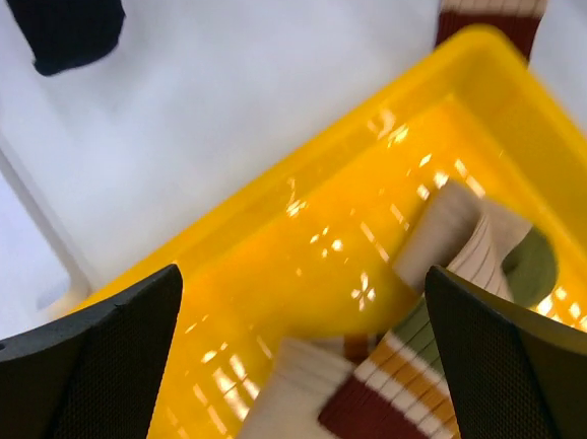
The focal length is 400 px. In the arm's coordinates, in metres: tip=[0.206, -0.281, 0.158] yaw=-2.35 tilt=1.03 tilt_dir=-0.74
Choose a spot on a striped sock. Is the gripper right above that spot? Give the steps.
Striped sock: pixel (510, 7)
Going straight down, the gripper lands at: (317, 285)
Error right in the image ≈ 0.141 m
Error up in the image ≈ 0.199 m
Image right, in the arm's axes = (cos(yaw), sin(yaw)) = (cos(-2.35), sin(-2.35)) = (-0.703, -0.711)
Image up, in the arm's axes = (-sin(yaw), cos(yaw)) = (0.711, -0.703)
Move = error right × image right + error up × image up = 0.141 × (-0.703, -0.711) + 0.199 × (0.711, -0.703) = (0.042, -0.240) m
Target = tip + move = (0.206, -0.281) + (0.042, -0.240) = (0.248, -0.521) m
Distance to move = √(0.042² + (-0.240)²) = 0.244 m
Lined up (within 0.02 m)? 0.244 ≥ 0.02, so no
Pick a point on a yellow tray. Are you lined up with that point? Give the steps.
Yellow tray: pixel (288, 258)
Going straight down, the gripper lands at: (317, 285)
Error right in the image ≈ -0.021 m
Error up in the image ≈ 0.020 m
Image right, in the arm's axes = (cos(yaw), sin(yaw)) = (cos(-2.35), sin(-2.35)) = (-0.703, -0.711)
Image up, in the arm's axes = (-sin(yaw), cos(yaw)) = (0.711, -0.703)
Move = error right × image right + error up × image up = -0.021 × (-0.703, -0.711) + 0.020 × (0.711, -0.703) = (0.029, 0.001) m
Target = tip + move = (0.206, -0.281) + (0.029, 0.001) = (0.235, -0.280) m
Distance to move = √(0.029² + 0.001²) = 0.029 m
Lined up (within 0.02 m)? 0.029 ≥ 0.02, so no
